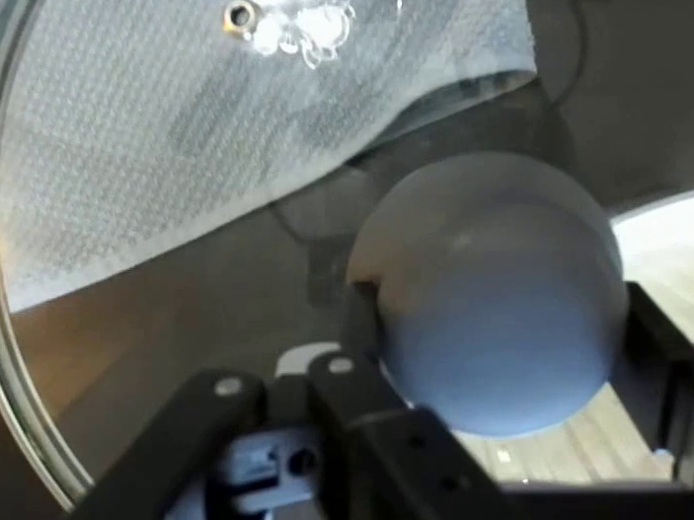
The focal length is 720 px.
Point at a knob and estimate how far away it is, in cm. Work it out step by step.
Location: (501, 292)
Edges: (441, 160), (553, 425)
Apparent size = sqrt((553 - 441)^2 + (425 - 160)^2) = 288 px
Physical size ≈ 6.3 cm
Distance = focal length * physical size / apparent size = 720 * 6.3 / 288 = 15.8 cm
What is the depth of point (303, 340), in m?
0.30
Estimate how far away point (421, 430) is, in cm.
9.9
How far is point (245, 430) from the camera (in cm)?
11.0
